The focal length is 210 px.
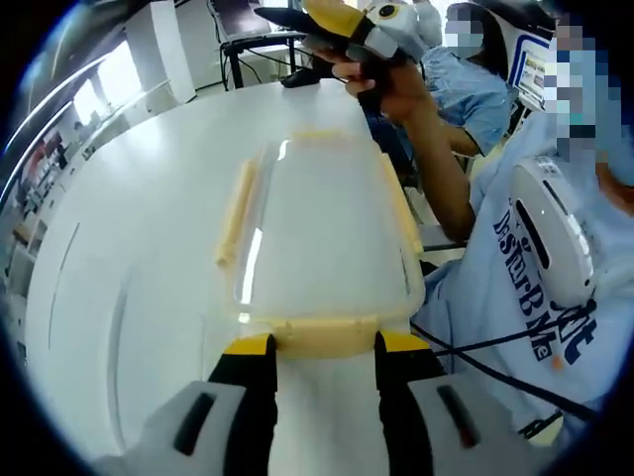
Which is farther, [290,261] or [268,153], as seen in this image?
[268,153]

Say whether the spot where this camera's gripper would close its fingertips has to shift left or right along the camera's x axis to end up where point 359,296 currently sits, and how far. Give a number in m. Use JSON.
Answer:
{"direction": "right", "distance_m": 0.027}

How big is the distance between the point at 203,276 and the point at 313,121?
0.823 ft

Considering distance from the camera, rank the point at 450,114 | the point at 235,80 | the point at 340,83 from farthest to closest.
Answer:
the point at 235,80 > the point at 450,114 > the point at 340,83

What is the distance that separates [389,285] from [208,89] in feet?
15.56

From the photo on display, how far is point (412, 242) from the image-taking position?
142 mm

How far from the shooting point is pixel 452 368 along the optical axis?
169 mm

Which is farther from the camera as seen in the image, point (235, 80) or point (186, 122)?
point (235, 80)

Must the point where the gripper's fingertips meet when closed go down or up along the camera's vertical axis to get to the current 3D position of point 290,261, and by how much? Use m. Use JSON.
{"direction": "up", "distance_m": 0.034}

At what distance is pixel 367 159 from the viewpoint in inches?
7.99

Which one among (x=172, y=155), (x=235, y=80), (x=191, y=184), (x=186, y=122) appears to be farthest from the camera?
(x=235, y=80)

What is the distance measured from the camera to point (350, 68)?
0.553 ft

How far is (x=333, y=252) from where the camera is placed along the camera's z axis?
0.15 metres

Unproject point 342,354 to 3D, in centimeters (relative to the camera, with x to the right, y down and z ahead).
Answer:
(1.2, 6.9, 10.9)

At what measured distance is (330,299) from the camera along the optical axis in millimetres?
128

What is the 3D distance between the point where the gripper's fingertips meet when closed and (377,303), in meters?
0.04

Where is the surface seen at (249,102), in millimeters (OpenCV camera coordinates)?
(-150, -278, 347)

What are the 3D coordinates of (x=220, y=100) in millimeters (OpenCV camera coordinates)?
(-249, -336, 387)

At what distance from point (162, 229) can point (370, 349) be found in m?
0.23

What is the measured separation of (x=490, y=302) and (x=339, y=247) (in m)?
0.17

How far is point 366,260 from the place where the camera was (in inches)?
5.63

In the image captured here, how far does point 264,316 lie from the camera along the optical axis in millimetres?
122

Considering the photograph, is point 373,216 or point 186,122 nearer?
point 373,216

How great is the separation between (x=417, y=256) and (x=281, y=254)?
9.9 centimetres

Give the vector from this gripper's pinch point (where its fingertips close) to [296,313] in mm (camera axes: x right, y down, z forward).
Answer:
(-13, -3, -1)

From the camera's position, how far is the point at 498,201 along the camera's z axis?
19.3 cm
